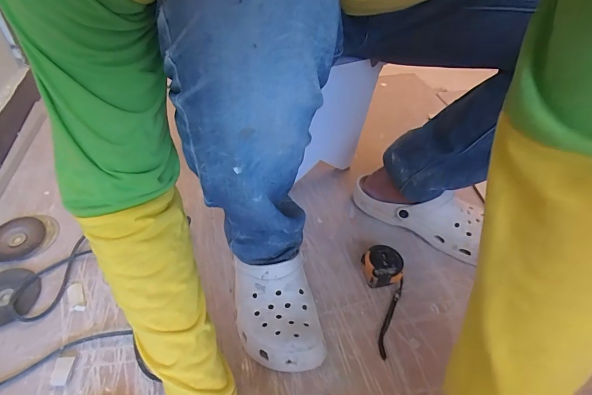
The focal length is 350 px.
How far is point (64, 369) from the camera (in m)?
0.469
